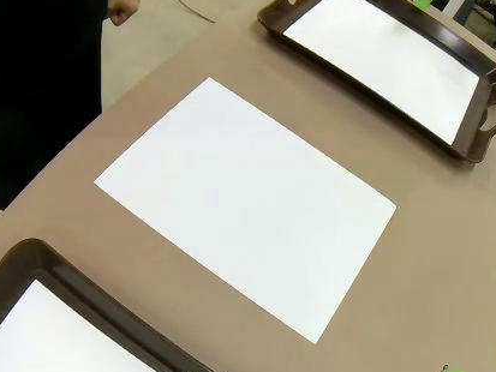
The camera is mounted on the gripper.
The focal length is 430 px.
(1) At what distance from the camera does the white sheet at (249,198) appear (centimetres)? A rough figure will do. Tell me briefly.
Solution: The estimated depth of the white sheet at (249,198) from the camera is 48 centimetres.
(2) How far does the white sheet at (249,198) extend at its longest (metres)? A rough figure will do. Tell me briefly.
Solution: From one end to the other, the white sheet at (249,198) is roughly 0.30 metres.
